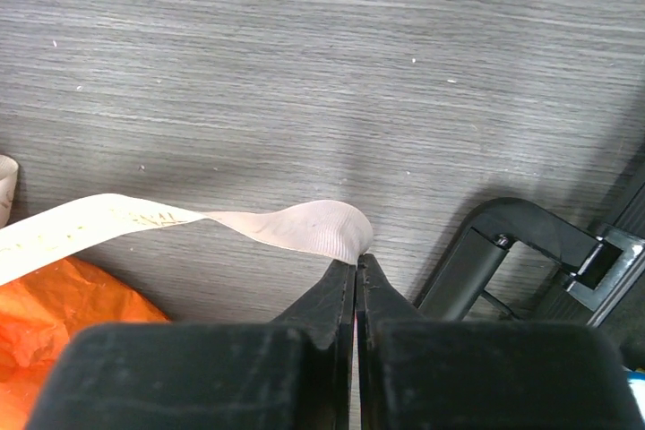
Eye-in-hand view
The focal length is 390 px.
Prompt: Shifting the gripper to the camera's right: is that moving closer to the limp cream ribbon seen at (17, 250)?
Response: no

Prompt: Laying a cloth over one half of the frame, left or right, which half leaves the part of the orange paper seen at (67, 297) covered?
Response: left

Prompt: If the limp cream ribbon seen at (17, 250) were nudged toward the picture's centre line, which way would it travel, left or right?
Response: right

